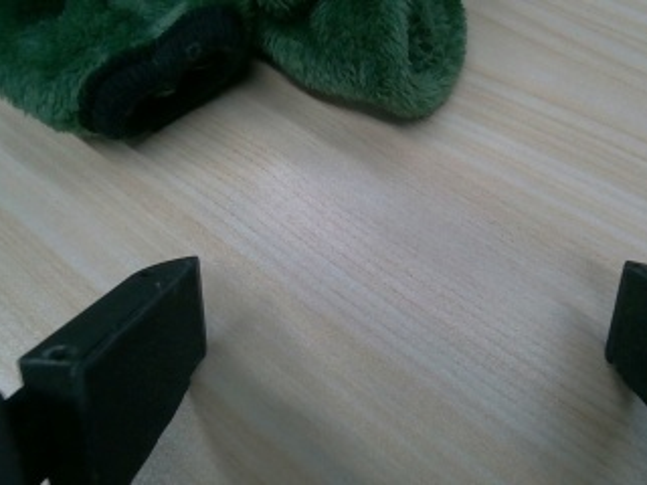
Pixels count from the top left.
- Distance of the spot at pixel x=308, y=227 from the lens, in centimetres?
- About 11.5 cm
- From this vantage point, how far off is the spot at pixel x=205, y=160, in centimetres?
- About 12.7 cm
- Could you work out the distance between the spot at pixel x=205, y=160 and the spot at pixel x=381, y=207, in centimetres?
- About 5.2 cm
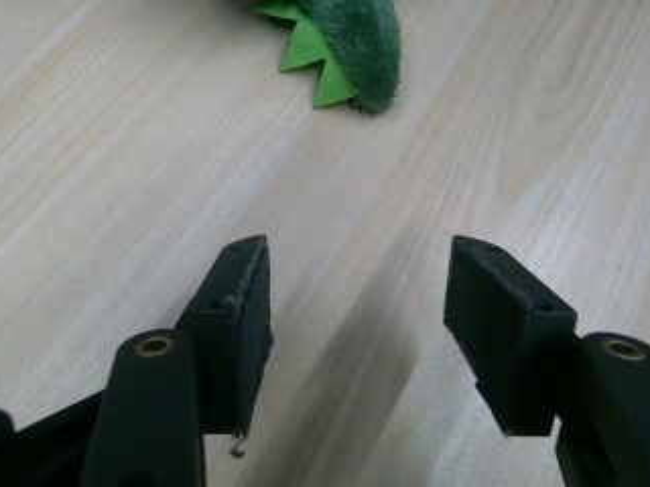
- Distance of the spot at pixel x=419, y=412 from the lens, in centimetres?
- About 11.8 cm
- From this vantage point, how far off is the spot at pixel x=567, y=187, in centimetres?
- About 14.8 cm
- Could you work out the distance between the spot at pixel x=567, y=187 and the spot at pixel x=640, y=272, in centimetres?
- About 3.5 cm
